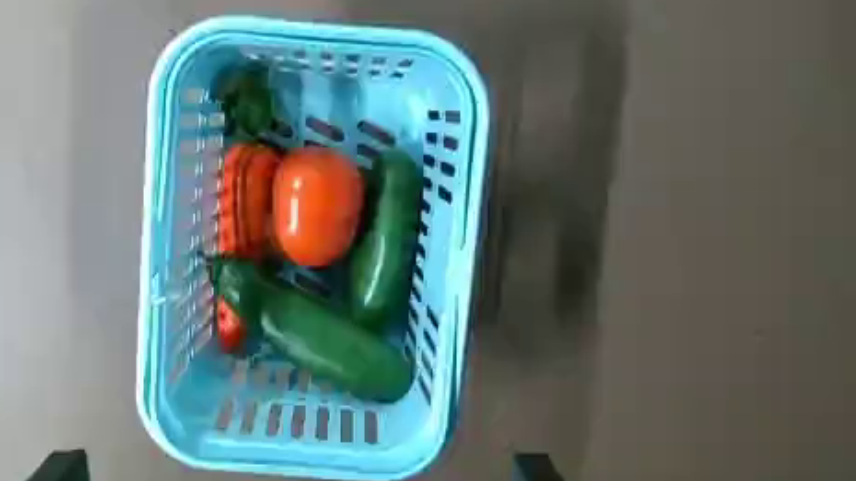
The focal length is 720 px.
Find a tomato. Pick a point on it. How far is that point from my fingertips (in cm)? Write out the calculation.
Where the fingertips would meet: pixel (305, 459), depth ≈ 15.6 cm
Tomato: pixel (315, 207), depth ≈ 50.2 cm
Ahead = object depth - fingertip depth = 50.2 - 15.6 = 34.6 cm
Right of the fingertips ≈ -1.2 cm
Down from the fingertips ≈ -5.6 cm
Straight-line distance = √(ahead² + right² + down²) = √(34.6² + (-1.2)² + (-5.6)²) = 35.1 cm
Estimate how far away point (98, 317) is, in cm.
58.9
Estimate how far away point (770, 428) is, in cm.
60.4
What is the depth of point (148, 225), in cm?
42.2
